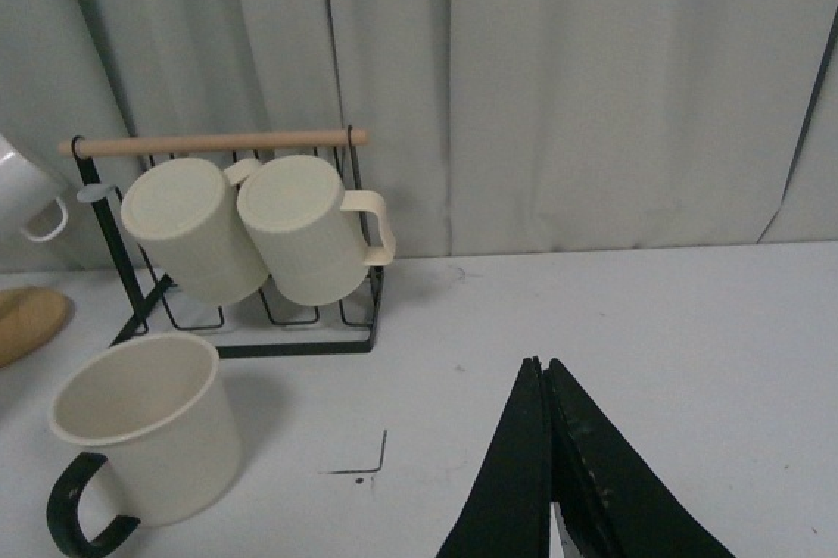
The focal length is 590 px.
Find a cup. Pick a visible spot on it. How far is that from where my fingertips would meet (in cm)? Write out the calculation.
Where the fingertips would meet: at (516, 369), depth ≈ 10.0 cm
Cup: at (145, 432), depth ≈ 31.7 cm
Forward = object depth − fingertip depth = 31.7 − 10.0 = 21.7 cm
Right of the fingertips ≈ -18.5 cm
Down from the fingertips ≈ 8.3 cm
Total distance = √(forward² + right² + down²) = √(21.7² + (-18.5)² + 8.3²) = 29.7 cm
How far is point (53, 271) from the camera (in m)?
0.631
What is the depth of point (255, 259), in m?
0.454
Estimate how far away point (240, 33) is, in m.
0.485
